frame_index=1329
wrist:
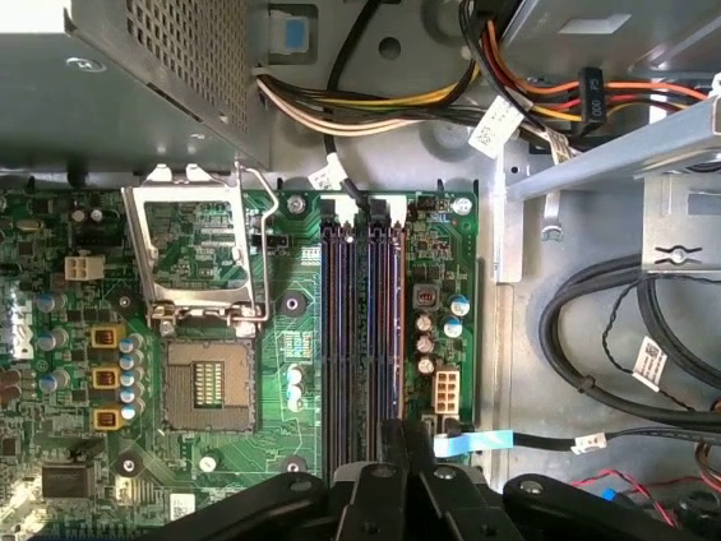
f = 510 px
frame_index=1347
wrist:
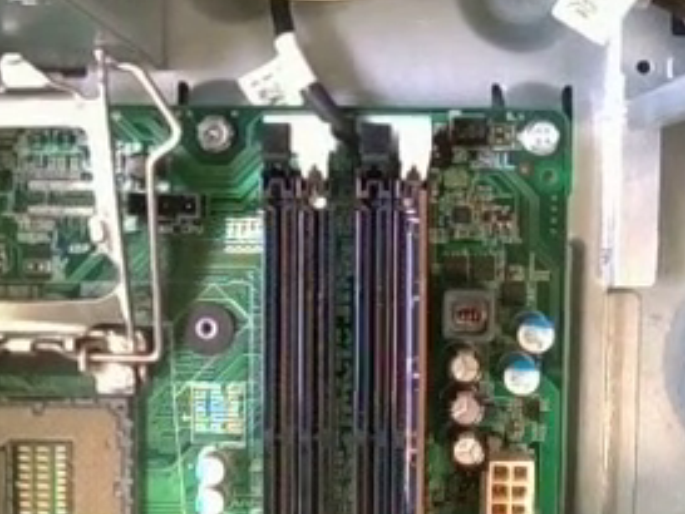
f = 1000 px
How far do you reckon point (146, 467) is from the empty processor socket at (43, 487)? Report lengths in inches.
0.9 in.

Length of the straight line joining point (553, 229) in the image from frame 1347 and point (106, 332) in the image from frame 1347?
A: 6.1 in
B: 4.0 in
B

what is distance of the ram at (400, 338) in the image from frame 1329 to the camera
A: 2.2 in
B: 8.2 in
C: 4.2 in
B

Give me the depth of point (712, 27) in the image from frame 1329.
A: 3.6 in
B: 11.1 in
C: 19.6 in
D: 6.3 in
D

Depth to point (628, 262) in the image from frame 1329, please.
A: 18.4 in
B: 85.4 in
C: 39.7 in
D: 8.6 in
D

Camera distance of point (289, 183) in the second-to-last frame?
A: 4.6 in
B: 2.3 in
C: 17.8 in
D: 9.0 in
D

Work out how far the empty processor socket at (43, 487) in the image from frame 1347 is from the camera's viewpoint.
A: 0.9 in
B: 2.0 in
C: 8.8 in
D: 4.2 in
C

